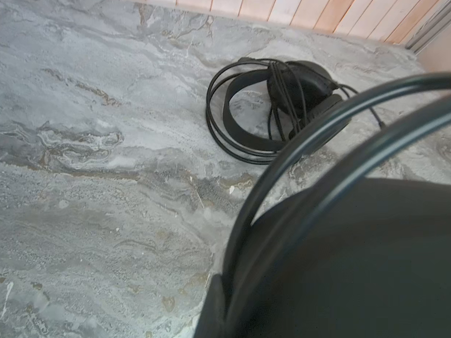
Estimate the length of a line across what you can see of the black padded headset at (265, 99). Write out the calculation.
Real size ≈ 19.6 cm
Edge pixels: (215, 140), (312, 62)
Size in pixels = sqrt((312 - 215)^2 + (140 - 62)^2) = 124 px
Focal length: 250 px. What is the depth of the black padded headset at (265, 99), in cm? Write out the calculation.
Depth = focal length * real size / size in pixels = 250 * 19.6 / 124 = 39.5 cm
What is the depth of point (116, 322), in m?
0.26
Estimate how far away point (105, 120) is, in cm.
35.9
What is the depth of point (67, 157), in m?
0.32
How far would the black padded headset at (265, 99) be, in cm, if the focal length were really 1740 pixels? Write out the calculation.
Depth = focal length * real size / size in pixels = 1740 * 19.6 / 124 = 275.0 cm
